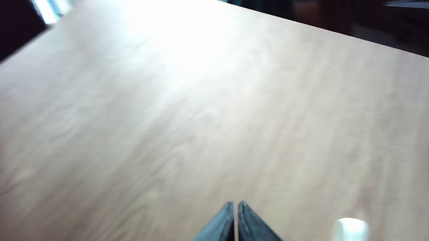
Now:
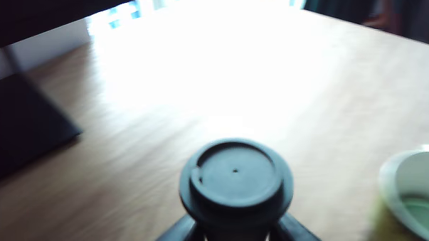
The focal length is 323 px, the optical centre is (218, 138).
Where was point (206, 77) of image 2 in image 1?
[137, 112]
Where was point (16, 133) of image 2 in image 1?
out of view
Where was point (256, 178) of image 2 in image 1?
moved
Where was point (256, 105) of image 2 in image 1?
[193, 147]
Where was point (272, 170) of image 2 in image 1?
moved
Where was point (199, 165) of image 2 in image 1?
moved
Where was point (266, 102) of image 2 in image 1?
[204, 141]
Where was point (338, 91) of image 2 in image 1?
[279, 117]
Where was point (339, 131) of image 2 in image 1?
[281, 172]
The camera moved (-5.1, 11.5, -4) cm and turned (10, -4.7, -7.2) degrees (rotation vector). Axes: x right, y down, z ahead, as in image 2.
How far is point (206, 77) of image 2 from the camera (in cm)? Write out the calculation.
Same point in image 1: (137, 112)
Lens distortion: small
Corrected for the turn = (137, 112) rotated by (-10, 4.7, 7.2) degrees = (165, 160)
Parallax in y = 160 - 77 = 83 px
Pixels from centre = 160 - 138 = 22 px
Depth = (focal length * move down - pixels from centre * move ahead) / parallax = (323 * 11.5 - 22 * (-4)) / 83 = (3714.5 - (-88)) / 83 = 3802.5 / 83 = 45.8 cm
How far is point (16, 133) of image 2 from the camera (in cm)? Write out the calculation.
Same point in image 1: out of view, so can't triangulate
Depth ≈ 37.1 cm
